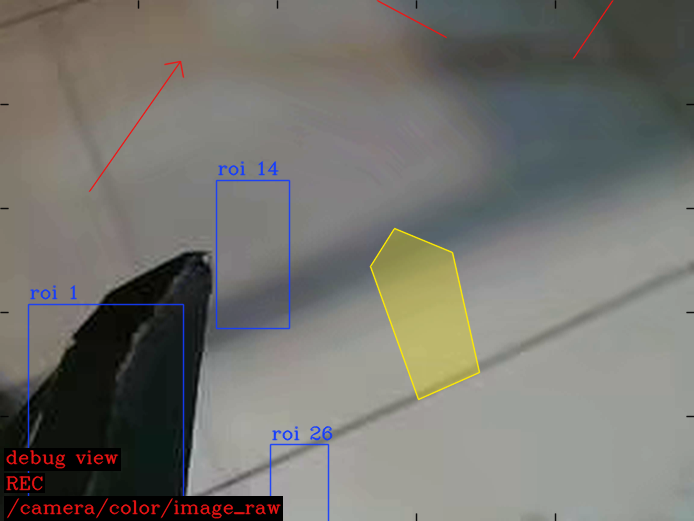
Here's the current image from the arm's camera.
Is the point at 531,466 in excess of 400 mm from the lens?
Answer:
yes
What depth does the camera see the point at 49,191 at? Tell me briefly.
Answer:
Somewhere near 935 mm.
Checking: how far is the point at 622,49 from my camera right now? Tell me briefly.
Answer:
That's 1003 mm.
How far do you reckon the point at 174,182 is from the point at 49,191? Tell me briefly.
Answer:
Looks like 118 mm.
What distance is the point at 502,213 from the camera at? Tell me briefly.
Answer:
Estimated at 920 mm.
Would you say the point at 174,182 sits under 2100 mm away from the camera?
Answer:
yes
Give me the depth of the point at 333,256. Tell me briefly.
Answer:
Approximately 904 mm.
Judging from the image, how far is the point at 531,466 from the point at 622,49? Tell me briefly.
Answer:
My estimate is 447 mm.
